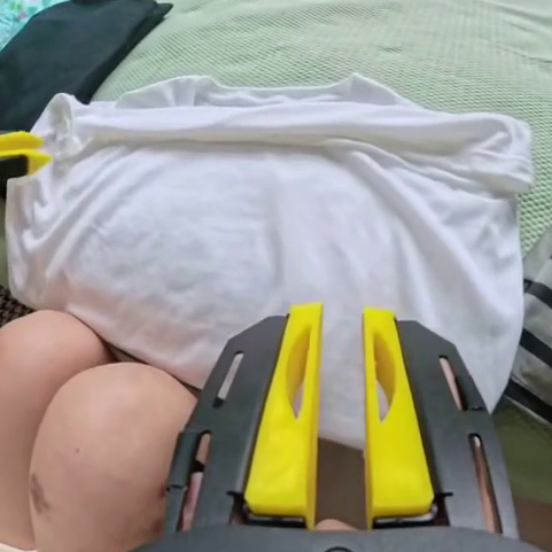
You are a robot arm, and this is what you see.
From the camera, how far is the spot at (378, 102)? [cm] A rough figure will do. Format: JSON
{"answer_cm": 31}
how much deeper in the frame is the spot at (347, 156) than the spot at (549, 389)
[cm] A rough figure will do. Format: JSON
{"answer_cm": 13}
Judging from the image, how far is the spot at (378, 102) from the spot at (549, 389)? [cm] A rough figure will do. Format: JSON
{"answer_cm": 32}
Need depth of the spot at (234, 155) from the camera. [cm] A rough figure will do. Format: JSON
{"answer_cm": 34}
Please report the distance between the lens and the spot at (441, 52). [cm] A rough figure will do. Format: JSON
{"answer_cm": 35}
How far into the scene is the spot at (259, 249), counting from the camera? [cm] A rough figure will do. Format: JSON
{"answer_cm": 28}
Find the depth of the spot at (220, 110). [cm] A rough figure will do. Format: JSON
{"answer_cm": 37}
